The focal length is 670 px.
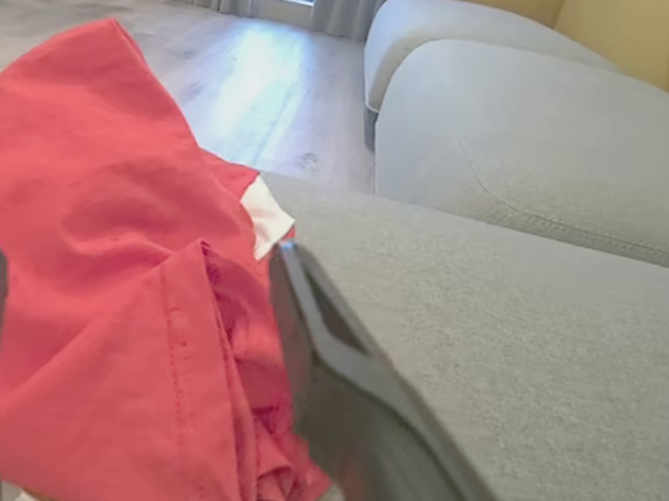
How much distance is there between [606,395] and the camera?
1.105 ft

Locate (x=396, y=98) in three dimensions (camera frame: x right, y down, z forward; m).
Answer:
(0.121, -0.313, 1.451)

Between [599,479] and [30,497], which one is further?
[599,479]

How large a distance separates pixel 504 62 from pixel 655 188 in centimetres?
66.5

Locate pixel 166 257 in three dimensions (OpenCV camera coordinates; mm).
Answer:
(-63, 3, 252)

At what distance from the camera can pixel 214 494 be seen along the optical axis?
196mm

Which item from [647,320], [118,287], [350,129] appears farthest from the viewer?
[350,129]

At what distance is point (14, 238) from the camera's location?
226mm

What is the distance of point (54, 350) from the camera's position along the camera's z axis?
214 mm

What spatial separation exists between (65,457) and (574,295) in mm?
317

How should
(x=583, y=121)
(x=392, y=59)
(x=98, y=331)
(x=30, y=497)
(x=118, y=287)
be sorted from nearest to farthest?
(x=30, y=497) < (x=98, y=331) < (x=118, y=287) < (x=583, y=121) < (x=392, y=59)

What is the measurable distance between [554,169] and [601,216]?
7.8 cm

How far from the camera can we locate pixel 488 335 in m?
0.357

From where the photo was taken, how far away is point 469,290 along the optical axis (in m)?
0.397

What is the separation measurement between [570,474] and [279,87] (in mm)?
2199

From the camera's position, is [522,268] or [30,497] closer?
[30,497]

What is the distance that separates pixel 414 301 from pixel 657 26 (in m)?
1.838

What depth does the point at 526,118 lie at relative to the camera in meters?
0.975

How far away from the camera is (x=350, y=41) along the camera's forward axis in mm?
3587

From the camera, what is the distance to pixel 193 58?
2458mm

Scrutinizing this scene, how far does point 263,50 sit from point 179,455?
9.411 ft

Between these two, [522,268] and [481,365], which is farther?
[522,268]

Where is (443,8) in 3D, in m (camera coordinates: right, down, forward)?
(0.335, -0.772, 2.277)
